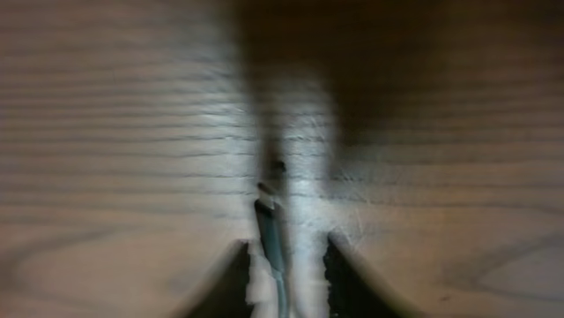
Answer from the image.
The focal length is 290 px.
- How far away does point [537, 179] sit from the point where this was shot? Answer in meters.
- Estimated at 0.096 meters.
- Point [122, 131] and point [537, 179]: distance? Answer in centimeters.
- They're about 14.2 centimeters apart.
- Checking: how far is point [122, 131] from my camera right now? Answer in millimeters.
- About 96 millimeters from the camera.
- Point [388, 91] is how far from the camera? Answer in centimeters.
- I'd estimate 8.3 centimeters.
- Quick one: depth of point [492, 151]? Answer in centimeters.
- 9.1 centimeters, roughly.
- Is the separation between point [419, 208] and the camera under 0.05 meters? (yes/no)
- No.
